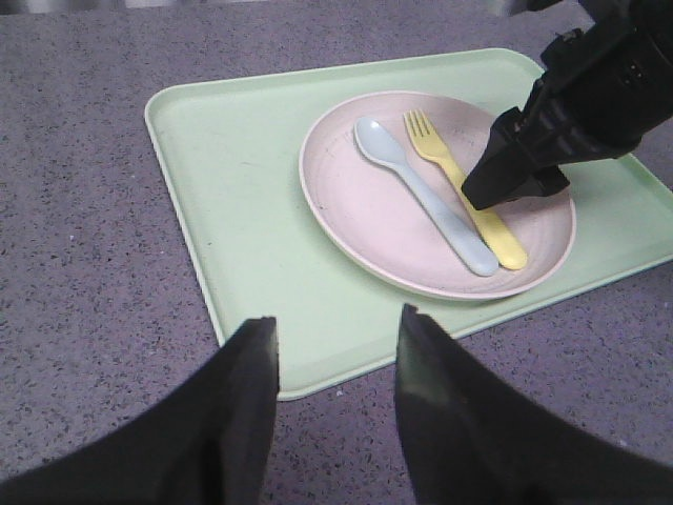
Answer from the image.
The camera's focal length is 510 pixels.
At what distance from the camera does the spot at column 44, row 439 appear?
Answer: 250mm.
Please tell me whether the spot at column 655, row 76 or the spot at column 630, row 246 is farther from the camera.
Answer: The spot at column 630, row 246.
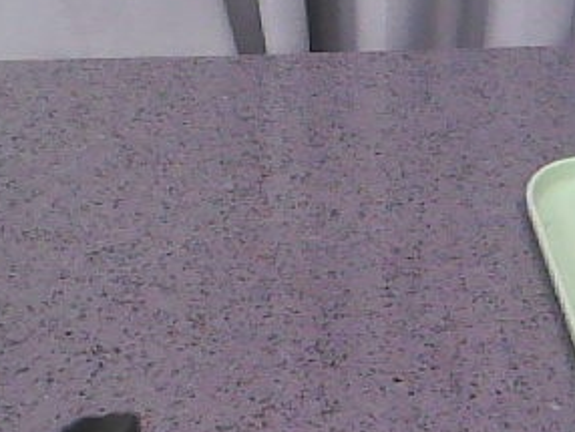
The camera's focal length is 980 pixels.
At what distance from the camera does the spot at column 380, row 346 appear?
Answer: 412mm.
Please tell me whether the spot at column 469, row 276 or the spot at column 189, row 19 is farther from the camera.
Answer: The spot at column 189, row 19.
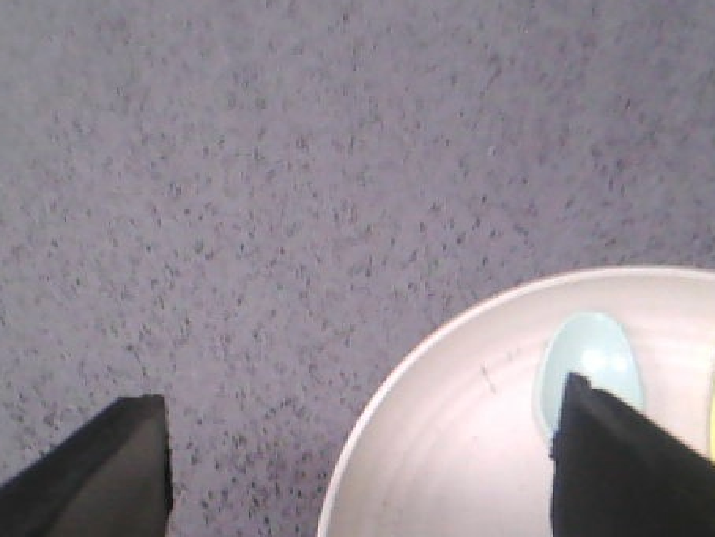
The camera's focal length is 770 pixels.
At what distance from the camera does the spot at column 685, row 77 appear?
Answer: 329mm.
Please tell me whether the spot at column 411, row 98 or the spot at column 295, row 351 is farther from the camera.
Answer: The spot at column 411, row 98.
